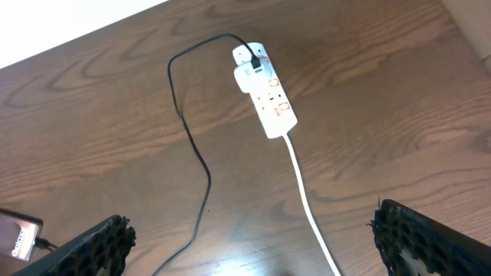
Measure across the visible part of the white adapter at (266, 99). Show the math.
Real span ≈ 21.0 cm
Edges: (241, 45), (283, 135)
Span in the image = sqrt((283 - 241)^2 + (135 - 45)^2) = 99 px
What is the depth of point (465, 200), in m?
0.435
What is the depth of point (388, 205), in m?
0.088
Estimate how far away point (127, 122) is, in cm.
54.7
